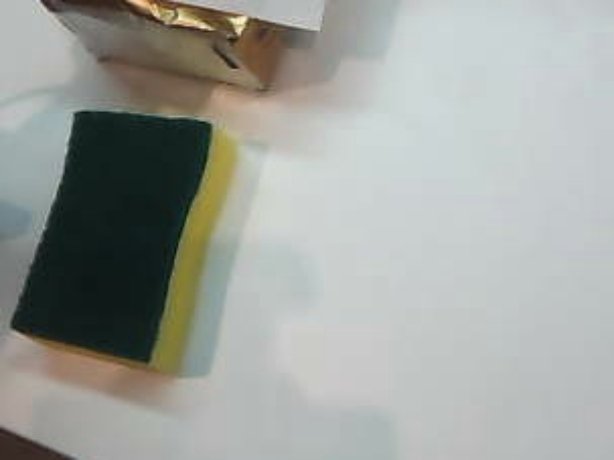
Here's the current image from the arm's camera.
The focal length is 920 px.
Suppose a robot must pull the sponge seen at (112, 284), not push it, so it ends up further off-centre in the image. Which side of the sponge should the gripper hold, right or left? Answer in JSON.
Answer: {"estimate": "left"}
To get the sponge out of the picture by the shortest sideways route, do I slide it right or left? Answer in JSON.
Answer: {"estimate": "left"}
